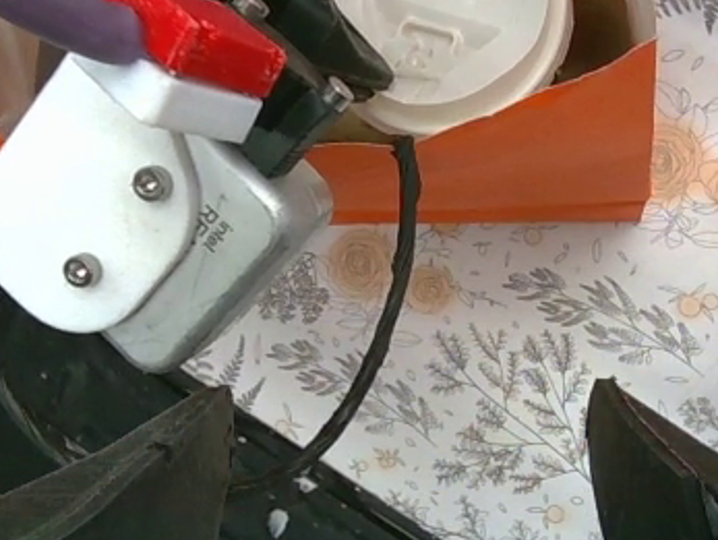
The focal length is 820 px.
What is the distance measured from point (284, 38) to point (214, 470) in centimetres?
9.1

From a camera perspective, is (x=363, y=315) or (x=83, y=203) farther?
(x=363, y=315)

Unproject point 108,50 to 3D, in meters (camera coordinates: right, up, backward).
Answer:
(-0.031, 0.027, -0.104)

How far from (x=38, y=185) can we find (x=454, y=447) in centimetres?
34.1

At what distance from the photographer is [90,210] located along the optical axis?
0.130 meters

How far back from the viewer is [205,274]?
0.130 meters

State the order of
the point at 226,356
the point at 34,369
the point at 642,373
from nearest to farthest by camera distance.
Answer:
the point at 642,373 < the point at 226,356 < the point at 34,369

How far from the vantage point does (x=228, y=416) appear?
0.148 metres

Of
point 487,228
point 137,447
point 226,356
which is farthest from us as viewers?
point 226,356

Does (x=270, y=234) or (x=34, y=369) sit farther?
(x=34, y=369)

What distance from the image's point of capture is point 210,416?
13.2 cm

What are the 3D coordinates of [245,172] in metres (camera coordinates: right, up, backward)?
(-0.017, 0.015, -0.125)

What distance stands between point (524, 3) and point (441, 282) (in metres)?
0.199

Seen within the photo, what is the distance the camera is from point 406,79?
28.7cm

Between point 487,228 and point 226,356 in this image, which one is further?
point 226,356

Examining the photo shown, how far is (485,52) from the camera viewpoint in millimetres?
278

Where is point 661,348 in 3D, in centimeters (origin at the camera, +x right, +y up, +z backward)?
(15.7, -4.1, -41.0)

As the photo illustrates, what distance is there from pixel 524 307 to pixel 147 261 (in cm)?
32.9

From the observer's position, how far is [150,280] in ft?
0.426

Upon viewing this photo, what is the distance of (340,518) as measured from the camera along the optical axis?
0.456 m

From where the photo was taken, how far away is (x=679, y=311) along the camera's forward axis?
1.344 ft

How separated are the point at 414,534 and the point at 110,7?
1.269 feet

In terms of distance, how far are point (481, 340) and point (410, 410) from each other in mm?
55
